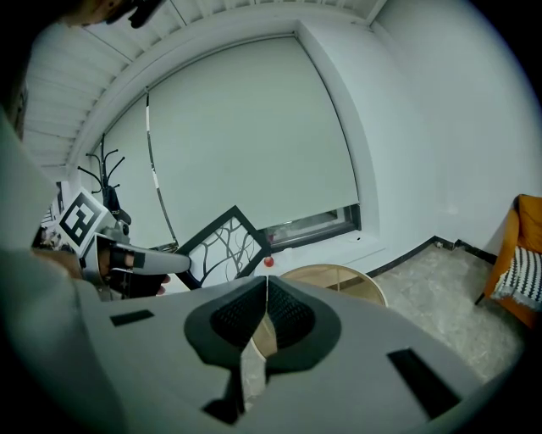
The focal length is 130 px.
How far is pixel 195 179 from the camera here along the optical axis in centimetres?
92.9

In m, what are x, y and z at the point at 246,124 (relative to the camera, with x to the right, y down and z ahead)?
(-0.183, -0.694, 0.845)

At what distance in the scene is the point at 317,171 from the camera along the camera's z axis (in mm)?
908

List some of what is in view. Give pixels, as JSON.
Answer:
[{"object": "coat stand", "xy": [107, 177]}]

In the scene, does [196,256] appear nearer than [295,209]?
Yes

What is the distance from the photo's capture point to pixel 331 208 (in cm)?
95.8

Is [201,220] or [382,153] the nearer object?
[382,153]

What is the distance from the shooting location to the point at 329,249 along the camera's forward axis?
3.092ft

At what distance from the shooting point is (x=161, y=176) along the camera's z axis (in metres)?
0.924

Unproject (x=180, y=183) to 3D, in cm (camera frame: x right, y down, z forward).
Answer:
(-76.2, -27.1, 93.7)

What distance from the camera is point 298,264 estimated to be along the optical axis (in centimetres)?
89.3

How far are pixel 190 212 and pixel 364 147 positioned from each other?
4.698 feet

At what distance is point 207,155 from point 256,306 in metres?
1.089

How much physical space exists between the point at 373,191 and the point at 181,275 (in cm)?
110.4

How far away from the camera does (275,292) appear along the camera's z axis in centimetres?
8.6

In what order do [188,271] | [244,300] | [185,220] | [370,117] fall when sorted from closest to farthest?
[244,300]
[188,271]
[370,117]
[185,220]

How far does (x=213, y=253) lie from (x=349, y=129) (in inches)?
45.96

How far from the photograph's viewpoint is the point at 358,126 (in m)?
0.688
